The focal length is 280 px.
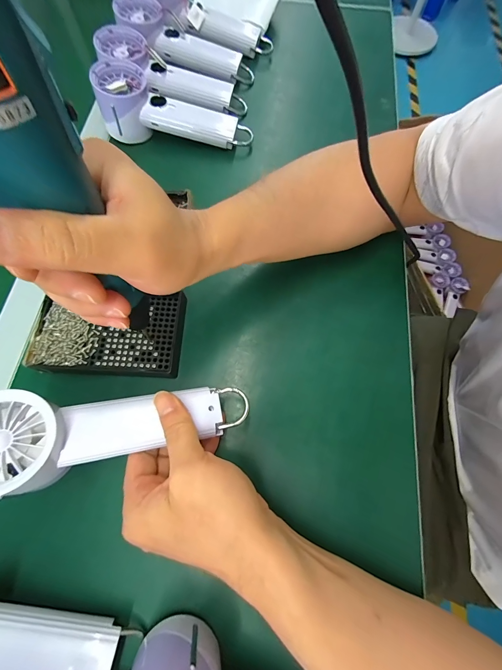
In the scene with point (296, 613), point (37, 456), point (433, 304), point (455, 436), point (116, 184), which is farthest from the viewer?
point (433, 304)

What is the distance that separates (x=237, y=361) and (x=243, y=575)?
16.8cm

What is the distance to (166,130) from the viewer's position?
0.37 m

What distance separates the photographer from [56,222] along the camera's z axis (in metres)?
0.11

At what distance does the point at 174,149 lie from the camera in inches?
15.00

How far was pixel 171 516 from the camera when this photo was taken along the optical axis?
0.543 feet

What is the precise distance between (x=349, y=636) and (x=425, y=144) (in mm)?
358

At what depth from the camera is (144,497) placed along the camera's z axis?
0.18 meters

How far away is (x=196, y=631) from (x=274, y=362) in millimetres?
214

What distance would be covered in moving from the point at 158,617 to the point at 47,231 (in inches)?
11.50

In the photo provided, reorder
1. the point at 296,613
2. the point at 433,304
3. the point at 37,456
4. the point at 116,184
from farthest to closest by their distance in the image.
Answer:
1. the point at 433,304
2. the point at 37,456
3. the point at 296,613
4. the point at 116,184

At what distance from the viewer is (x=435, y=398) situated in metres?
0.41

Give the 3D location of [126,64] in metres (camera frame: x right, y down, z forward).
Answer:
(-0.151, -0.328, 0.342)

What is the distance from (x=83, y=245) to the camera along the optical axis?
113 millimetres

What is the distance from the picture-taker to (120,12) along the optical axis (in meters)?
0.38

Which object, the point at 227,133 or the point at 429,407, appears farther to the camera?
the point at 429,407

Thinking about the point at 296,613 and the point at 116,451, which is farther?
the point at 116,451

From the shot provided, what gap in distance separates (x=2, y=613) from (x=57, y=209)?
0.28 metres

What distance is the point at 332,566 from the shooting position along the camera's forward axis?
0.633 ft

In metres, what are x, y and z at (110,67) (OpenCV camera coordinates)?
(-0.171, -0.324, 0.342)

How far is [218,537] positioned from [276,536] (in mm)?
37

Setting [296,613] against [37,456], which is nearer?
[296,613]

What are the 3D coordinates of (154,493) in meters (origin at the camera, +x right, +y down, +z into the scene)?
(-0.062, 0.101, 0.181)
